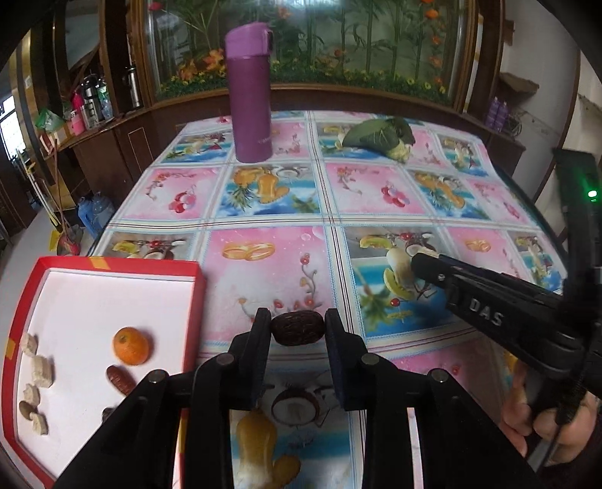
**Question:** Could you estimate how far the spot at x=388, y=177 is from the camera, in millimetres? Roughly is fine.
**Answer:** 343 mm

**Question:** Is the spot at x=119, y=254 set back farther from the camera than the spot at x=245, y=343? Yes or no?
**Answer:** yes

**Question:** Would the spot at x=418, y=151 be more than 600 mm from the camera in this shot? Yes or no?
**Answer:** no

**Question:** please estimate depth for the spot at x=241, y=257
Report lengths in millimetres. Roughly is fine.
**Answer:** 229 mm

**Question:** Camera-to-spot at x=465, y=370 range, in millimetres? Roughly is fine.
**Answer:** 148 mm

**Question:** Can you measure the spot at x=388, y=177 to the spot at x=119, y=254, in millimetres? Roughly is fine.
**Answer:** 395 mm

